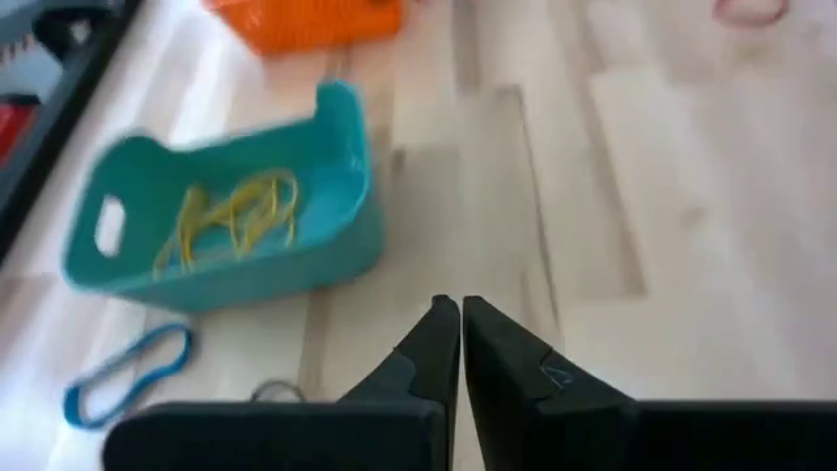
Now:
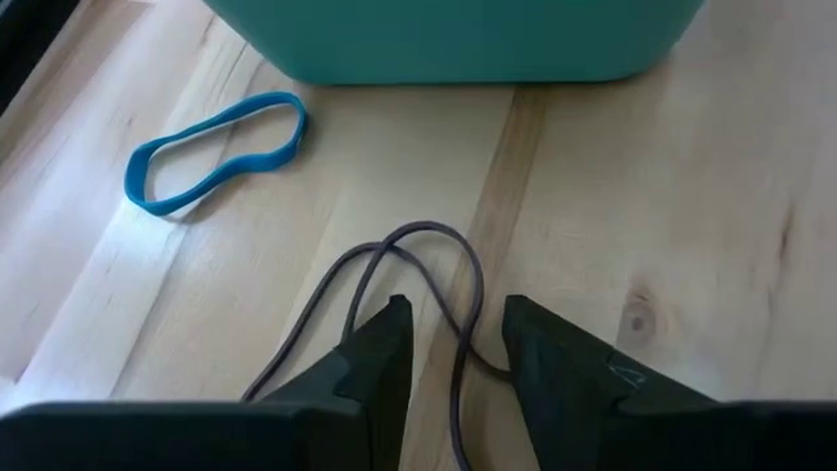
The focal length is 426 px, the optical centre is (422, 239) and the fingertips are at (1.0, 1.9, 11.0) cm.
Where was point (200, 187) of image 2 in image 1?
[126, 397]
